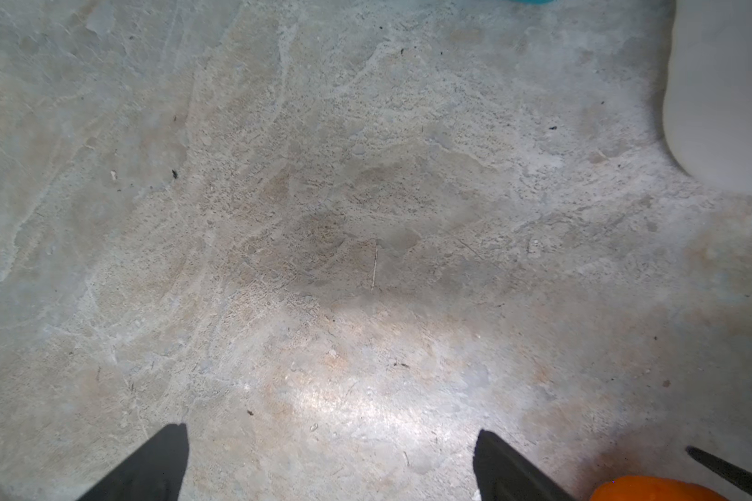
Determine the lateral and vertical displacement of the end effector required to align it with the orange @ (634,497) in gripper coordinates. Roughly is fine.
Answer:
Right by 0.15 m, down by 0.08 m.
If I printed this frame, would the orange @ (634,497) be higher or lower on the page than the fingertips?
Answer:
Lower.
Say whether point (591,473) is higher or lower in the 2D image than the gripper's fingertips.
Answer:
Lower.
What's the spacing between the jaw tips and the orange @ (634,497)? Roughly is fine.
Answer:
0.17 m.
